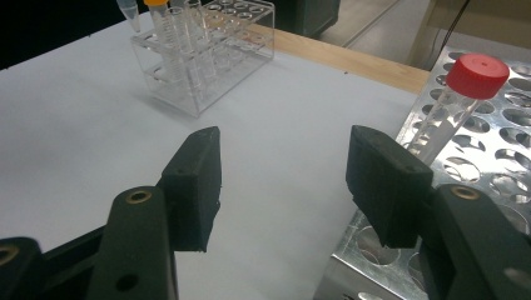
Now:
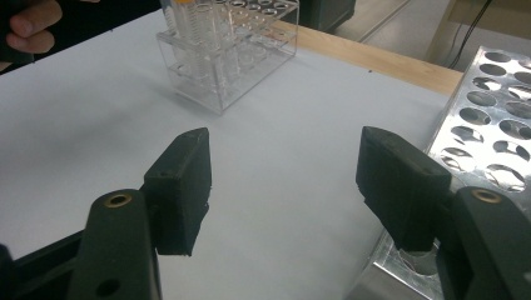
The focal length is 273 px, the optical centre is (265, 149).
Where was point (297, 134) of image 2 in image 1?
[273, 135]
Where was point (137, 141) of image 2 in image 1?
[112, 145]
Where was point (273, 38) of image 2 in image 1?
[250, 41]
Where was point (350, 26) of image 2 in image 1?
[334, 32]
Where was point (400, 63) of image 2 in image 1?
[376, 65]
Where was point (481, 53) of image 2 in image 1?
[445, 53]
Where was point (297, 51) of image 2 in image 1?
[275, 54]
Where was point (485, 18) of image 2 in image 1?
[462, 23]
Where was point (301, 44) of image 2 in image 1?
[278, 47]
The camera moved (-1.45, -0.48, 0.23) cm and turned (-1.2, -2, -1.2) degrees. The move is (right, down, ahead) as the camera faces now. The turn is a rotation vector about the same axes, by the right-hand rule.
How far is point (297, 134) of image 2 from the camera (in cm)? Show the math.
Same point in image 1: (273, 135)
Lens distortion: small
Without the rotation = (273, 135) rotated by (1.2, 2, 1.2) degrees = (283, 130)
Shift in x = 283 - 297 = -14 px
Pixels from centre = 283 - 265 = 18 px
Depth = (focal length * move right - pixels from centre * move ahead) / shift = (273 * (-1.45) - 18 * 0.23) / (-14) = (-395.85 - 4.14) / (-14) = -399.99 / (-14) = 28.6 cm
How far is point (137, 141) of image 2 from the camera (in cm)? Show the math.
Same point in image 1: (112, 145)
Lens distortion: small
Without the rotation = (112, 145) rotated by (1.2, 2, 1.2) degrees = (124, 136)
Shift in x = 124 - 137 = -13 px
Pixels from centre = 124 - 265 = -141 px
Depth = (focal length * move right - pixels from centre * move ahead) / shift = (273 * (-1.45) - (-141) * 0.23) / (-13) = (-395.85 - (-32.43)) / (-13) = -363.42 / (-13) = 28.0 cm
